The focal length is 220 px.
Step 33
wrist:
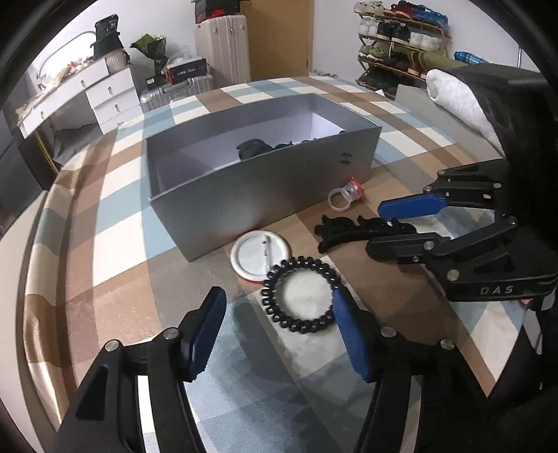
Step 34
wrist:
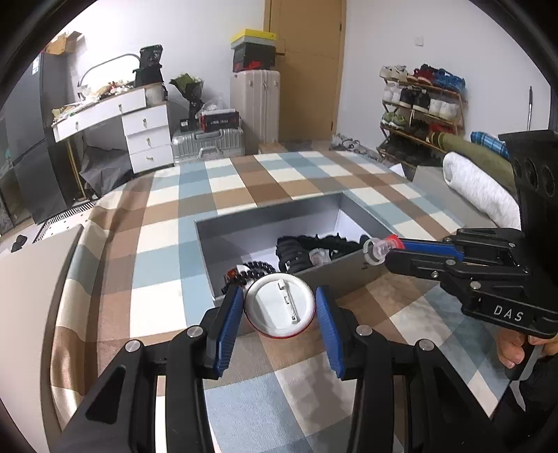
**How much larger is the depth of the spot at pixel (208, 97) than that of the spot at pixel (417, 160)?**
24.3 centimeters.

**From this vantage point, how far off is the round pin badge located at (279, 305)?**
12.1 centimeters.

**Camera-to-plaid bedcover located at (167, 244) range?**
26.0 centimeters.

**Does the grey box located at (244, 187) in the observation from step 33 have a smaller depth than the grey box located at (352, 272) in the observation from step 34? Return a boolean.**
True

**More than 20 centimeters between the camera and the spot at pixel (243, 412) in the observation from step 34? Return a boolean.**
False

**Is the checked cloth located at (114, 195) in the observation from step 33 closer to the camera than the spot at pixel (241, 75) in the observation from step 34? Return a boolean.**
True

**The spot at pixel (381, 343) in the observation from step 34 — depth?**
6.7 centimeters.

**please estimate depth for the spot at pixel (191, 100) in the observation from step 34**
135.5 centimeters.

